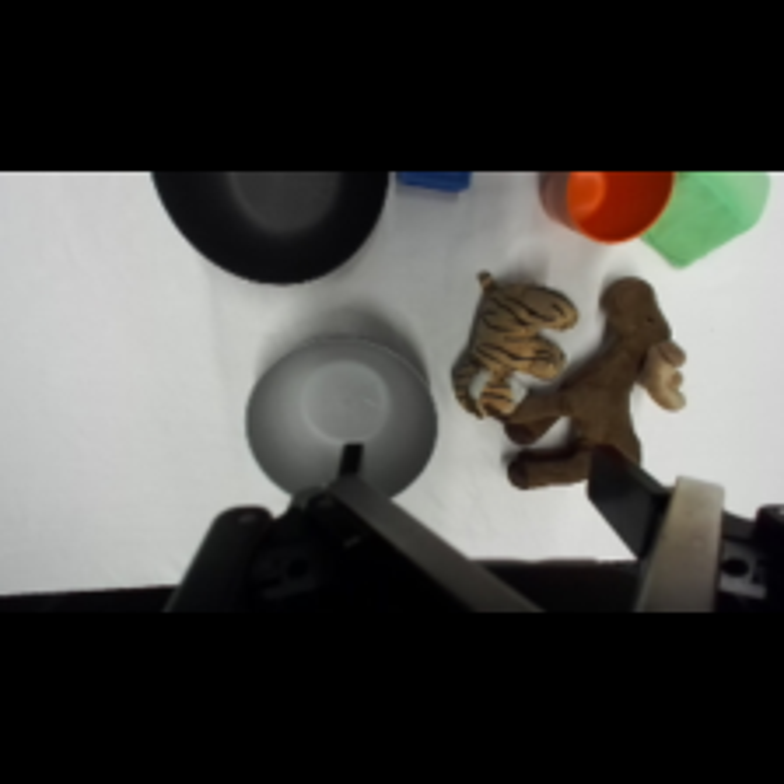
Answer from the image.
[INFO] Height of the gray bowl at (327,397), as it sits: 1.8 inches
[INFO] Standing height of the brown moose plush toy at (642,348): 2.5 inches
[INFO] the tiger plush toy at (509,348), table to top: 3.0 inches
